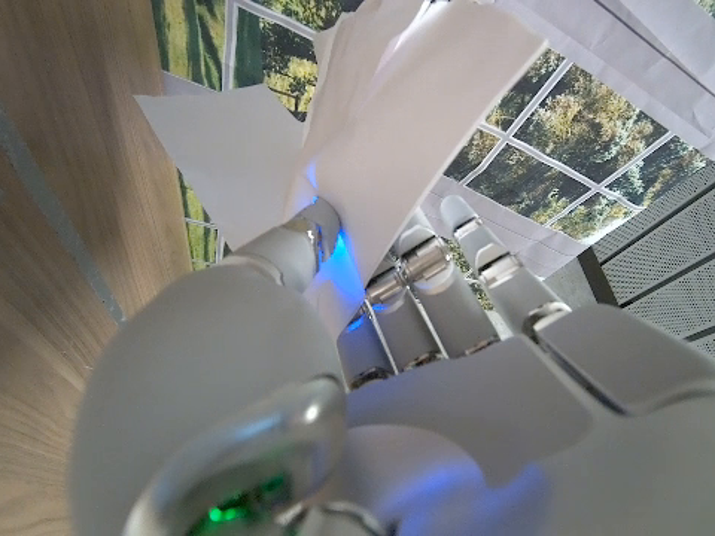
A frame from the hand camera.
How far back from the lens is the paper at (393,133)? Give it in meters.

0.117

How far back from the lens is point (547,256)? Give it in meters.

0.720

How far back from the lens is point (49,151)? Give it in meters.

0.274

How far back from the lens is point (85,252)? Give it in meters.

0.342

